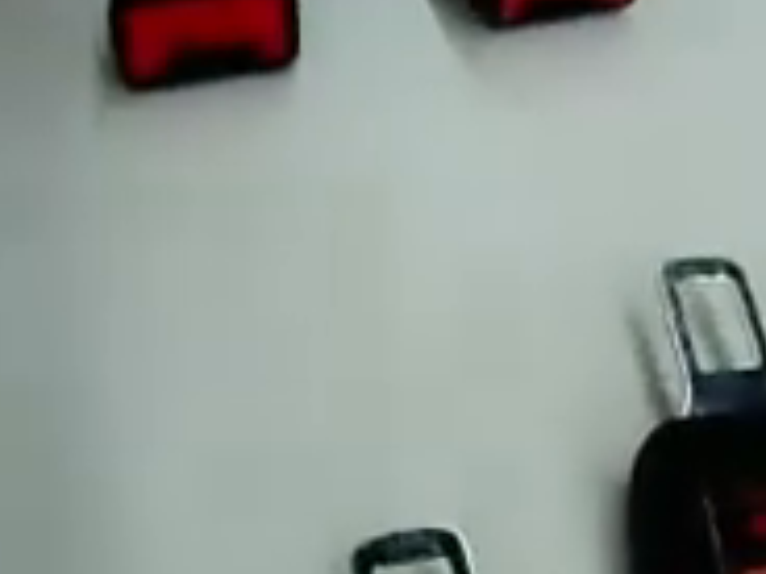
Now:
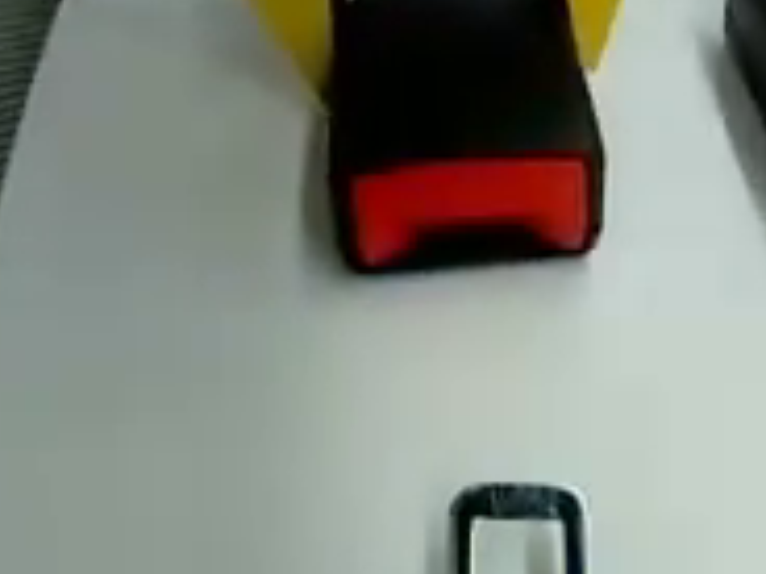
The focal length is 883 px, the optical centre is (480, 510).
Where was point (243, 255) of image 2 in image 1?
[55, 99]
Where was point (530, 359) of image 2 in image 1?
[261, 133]
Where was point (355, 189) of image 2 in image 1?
[126, 20]
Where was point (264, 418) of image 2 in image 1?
[72, 192]
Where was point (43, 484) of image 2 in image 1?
out of view
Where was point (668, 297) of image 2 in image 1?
[362, 86]
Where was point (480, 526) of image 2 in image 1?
moved
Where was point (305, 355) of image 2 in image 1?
[101, 151]
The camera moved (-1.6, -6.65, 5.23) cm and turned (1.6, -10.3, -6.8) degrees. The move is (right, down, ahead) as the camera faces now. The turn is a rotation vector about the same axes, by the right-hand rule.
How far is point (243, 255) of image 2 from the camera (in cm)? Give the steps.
Match in image 1: (55, 99)
Lens distortion: too large to triangulate
Depth ≈ 17.4 cm
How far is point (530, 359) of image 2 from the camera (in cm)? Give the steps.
Match in image 1: (261, 133)
Lens distortion: too large to triangulate
Depth ≈ 16.3 cm
